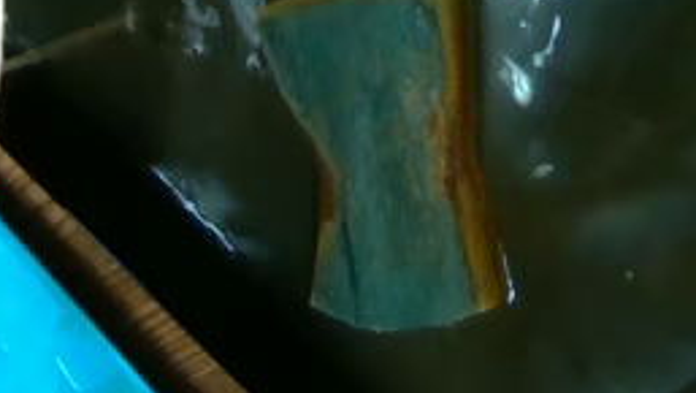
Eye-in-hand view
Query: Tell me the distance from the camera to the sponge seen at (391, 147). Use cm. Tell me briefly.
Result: About 23.5 cm from the camera.
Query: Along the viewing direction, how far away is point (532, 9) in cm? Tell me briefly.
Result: 23.2 cm from the camera.
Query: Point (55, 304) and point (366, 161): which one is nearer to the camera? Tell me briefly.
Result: The nearer one is point (366, 161).
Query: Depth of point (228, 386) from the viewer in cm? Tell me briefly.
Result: The depth is 31.1 cm.
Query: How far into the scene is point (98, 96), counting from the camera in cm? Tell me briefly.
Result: The camera is 28.4 cm from point (98, 96).
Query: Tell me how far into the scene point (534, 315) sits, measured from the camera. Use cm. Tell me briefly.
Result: 26.1 cm.
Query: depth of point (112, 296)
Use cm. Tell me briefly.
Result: The depth is 31.5 cm.
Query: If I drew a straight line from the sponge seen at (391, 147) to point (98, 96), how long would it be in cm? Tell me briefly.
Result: 10.7 cm or so.
